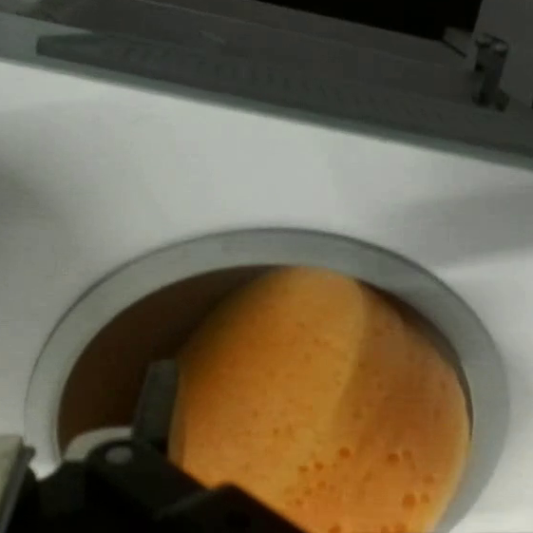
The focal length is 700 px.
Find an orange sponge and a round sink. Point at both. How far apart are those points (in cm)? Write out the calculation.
Orange sponge: at (323, 398), depth ≈ 20.7 cm
Round sink: at (272, 244), depth ≈ 21.0 cm
Difference in the image plane ≈ 4.9 cm
Depth difference = 21.0 - 20.7 = 0.3 cm
Total distance = √(difference in the image plane² + depth difference²) = √(4.9² + 0.3²) = 4.9 cm
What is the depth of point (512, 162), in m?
0.204
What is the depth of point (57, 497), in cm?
11.1
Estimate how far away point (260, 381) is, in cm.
21.2
